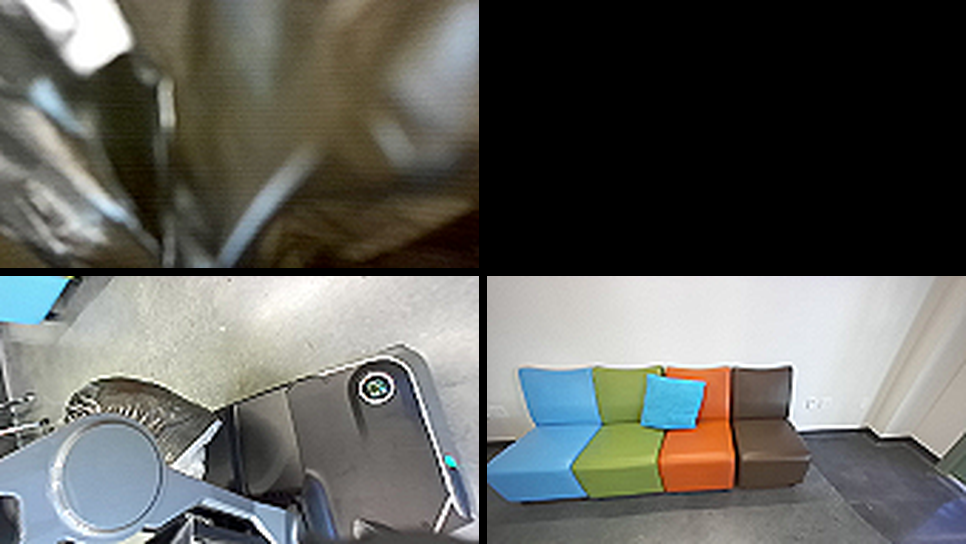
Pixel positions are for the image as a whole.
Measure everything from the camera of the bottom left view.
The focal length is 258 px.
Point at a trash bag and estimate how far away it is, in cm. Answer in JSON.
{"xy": [143, 411], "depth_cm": 47.9}
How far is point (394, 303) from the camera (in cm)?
65.0
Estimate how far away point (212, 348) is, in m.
1.014
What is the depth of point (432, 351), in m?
0.614
